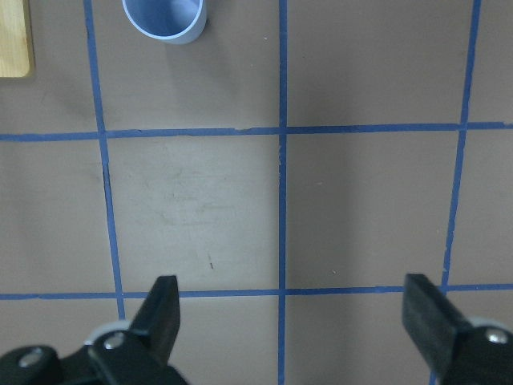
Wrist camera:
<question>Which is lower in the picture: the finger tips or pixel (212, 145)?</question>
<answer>the finger tips</answer>
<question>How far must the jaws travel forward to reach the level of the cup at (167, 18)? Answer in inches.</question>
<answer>13.4 inches</answer>
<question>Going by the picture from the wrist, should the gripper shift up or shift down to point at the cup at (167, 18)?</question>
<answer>up</answer>
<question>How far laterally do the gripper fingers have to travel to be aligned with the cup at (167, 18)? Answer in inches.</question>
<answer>5.4 inches to the left</answer>
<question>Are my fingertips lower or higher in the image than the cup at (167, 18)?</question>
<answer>lower</answer>
